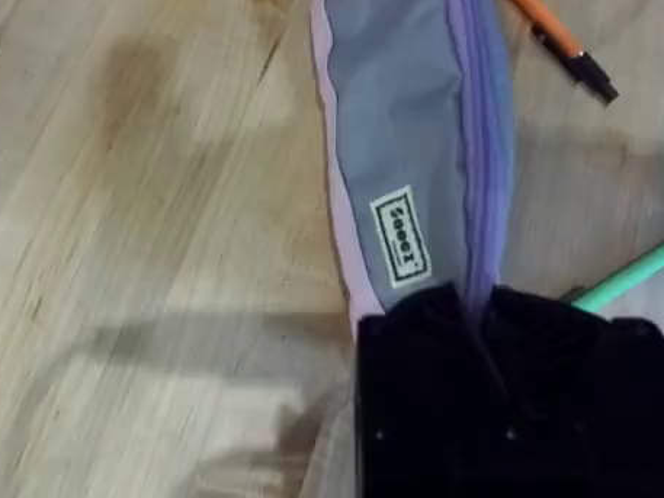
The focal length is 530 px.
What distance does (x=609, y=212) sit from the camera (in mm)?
294

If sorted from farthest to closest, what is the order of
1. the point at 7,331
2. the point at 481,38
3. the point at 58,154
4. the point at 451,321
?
the point at 58,154 → the point at 7,331 → the point at 481,38 → the point at 451,321

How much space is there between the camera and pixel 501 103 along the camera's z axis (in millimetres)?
191

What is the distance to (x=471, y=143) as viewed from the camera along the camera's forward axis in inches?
7.47

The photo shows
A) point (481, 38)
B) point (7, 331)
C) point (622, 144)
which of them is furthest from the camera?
point (622, 144)

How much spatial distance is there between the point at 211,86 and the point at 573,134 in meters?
0.207

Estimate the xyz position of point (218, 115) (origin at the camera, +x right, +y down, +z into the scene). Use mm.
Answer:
(-61, -72, 286)

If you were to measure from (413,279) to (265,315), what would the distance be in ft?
0.299

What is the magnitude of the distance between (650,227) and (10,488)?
0.347 m

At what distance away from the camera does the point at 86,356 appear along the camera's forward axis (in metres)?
0.251

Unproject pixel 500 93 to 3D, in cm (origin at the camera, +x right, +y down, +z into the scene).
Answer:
(6.2, -5.7, 19.2)

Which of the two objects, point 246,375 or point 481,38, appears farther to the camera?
point 246,375

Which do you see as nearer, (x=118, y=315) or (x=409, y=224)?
(x=409, y=224)

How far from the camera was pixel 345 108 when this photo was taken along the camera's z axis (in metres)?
0.218

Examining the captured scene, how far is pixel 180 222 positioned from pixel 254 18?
126 millimetres

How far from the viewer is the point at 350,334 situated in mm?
265

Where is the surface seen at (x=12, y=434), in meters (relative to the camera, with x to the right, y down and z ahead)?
(-0.143, 0.083, 0.240)

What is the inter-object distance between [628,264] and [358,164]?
0.173m

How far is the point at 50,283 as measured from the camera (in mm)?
258

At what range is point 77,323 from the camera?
0.254m

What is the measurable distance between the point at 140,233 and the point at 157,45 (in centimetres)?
10.6

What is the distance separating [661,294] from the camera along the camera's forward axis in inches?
11.23

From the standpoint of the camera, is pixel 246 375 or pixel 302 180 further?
pixel 302 180
